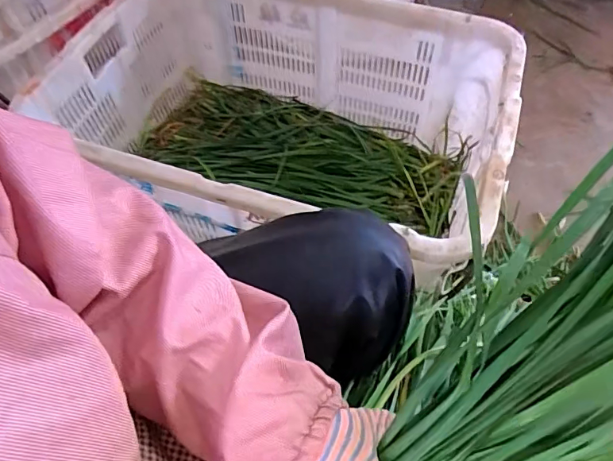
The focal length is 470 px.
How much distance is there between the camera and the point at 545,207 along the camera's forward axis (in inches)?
41.25

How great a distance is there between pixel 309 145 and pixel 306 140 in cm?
2.0

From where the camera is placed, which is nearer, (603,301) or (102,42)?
(603,301)

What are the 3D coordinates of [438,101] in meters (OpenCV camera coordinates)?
(0.259, -0.253, 0.910)

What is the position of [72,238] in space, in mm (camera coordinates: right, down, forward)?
(-129, 4, 265)

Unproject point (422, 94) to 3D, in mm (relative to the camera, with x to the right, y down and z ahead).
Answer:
(229, -270, 920)

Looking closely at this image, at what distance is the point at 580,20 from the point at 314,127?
1.077 meters

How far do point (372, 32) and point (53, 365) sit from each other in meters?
0.788

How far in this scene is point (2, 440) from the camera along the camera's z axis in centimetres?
20.1

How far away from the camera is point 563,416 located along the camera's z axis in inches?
10.22

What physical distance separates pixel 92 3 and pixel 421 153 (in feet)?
2.226

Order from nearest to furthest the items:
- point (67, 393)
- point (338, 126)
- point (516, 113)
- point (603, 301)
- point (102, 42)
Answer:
point (67, 393)
point (603, 301)
point (516, 113)
point (102, 42)
point (338, 126)

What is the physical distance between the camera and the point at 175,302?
1.021ft

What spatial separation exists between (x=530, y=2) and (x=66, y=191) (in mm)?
1578

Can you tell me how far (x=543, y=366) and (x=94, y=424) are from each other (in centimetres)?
24.6

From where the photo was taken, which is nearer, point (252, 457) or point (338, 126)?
point (252, 457)

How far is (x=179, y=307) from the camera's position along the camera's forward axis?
31.2 cm

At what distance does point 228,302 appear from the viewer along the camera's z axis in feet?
1.105

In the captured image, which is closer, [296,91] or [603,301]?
[603,301]

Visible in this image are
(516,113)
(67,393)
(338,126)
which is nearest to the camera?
(67,393)

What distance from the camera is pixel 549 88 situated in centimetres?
119.1

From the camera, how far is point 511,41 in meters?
0.751

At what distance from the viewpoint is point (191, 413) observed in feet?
1.026
